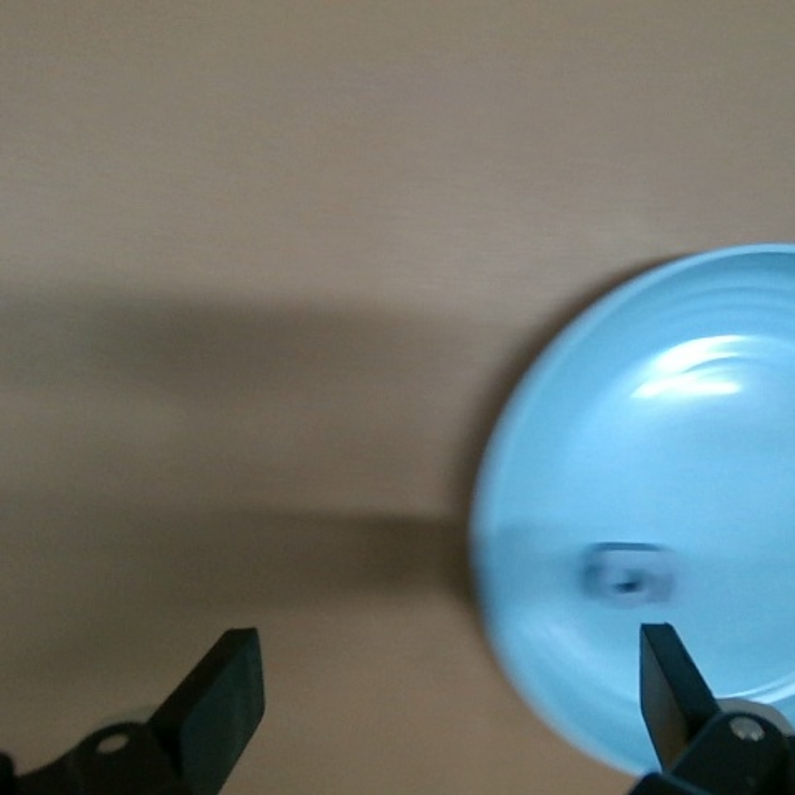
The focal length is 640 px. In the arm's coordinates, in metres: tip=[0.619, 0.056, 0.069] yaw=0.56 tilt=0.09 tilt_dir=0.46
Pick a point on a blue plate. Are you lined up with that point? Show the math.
Blue plate: pixel (757, 454)
Going straight down, the gripper lands at: (445, 539)
Gap right in the picture: about 0.117 m
Gap up in the picture: about 0.029 m
Picture right, in the arm's axes = (cos(yaw), sin(yaw)) = (cos(0.56), sin(0.56)) = (0.847, 0.531)
Picture up, in the arm's axes = (-sin(yaw), cos(yaw)) = (-0.531, 0.847)
Move = gap right * picture right + gap up * picture up = 0.117 * (0.847, 0.531) + 0.029 * (-0.531, 0.847) = (0.084, 0.087) m
New position = tip + move = (0.619, 0.056) + (0.084, 0.087) = (0.703, 0.143) m
Length of the move = sqrt(0.084^2 + 0.087^2) = 0.121 m
Lined up (within 0.02 m)? 0.121 >= 0.02, so no
